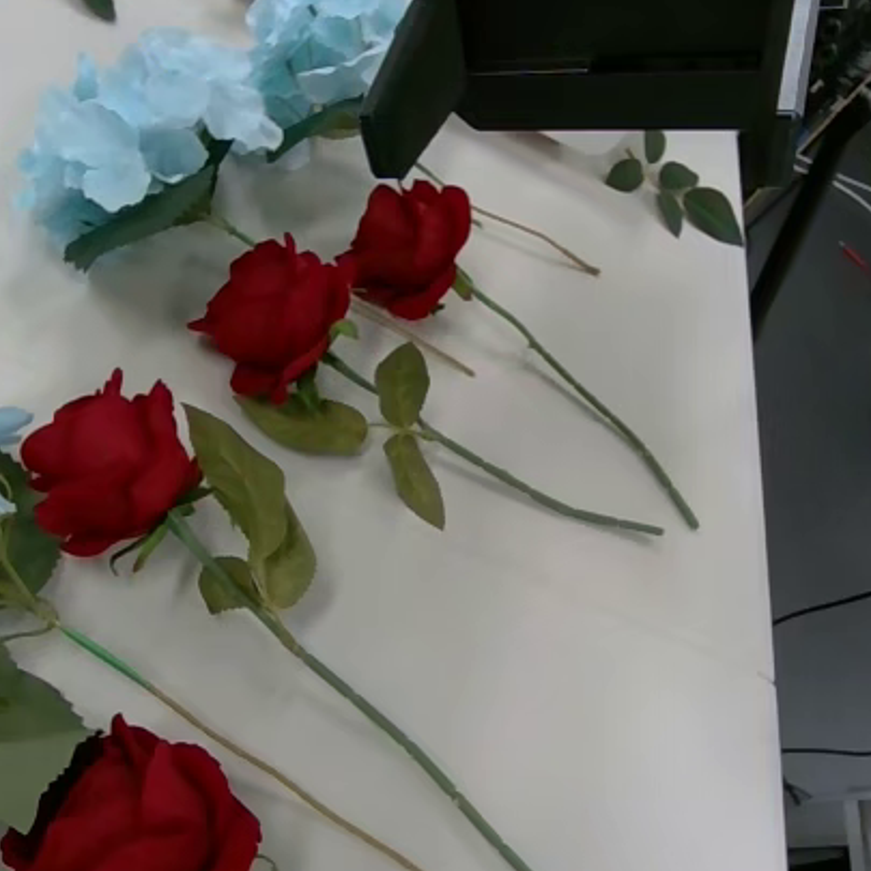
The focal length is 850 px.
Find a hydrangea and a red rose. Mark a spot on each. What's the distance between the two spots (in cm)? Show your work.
Hydrangea: at (102, 145), depth ~ 42.0 cm
Red rose: at (127, 829), depth ~ 27.8 cm
Difference across the image ~ 29.8 cm
Depth difference = 42.0 - 27.8 = 14.2 cm
Distance = sqrt(difference across the image**2 + depth difference**2) = sqrt(29.8**2 + 14.2**2) = 33.0 cm
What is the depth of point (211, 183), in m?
0.475
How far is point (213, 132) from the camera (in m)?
0.444
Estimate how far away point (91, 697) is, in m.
0.358
